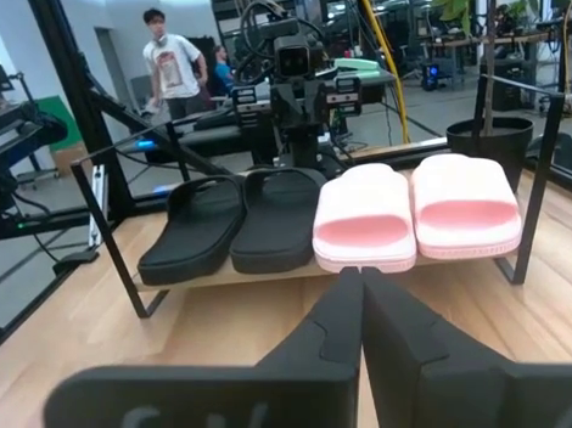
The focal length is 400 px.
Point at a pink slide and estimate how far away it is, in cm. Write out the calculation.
Pixel: (363, 225)
Endpoints: (315, 218), (410, 218)
Size in pixels = 410 - 315 = 95 px
Real size ≈ 9.1 cm
Distance = focal length · real size / size in pixels = 400 · 9.1 / 95 = 38.3 cm
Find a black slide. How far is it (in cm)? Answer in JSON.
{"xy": [185, 257], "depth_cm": 37.7}
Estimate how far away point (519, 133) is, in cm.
52.7
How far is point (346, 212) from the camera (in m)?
0.38
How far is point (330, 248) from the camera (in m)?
0.37
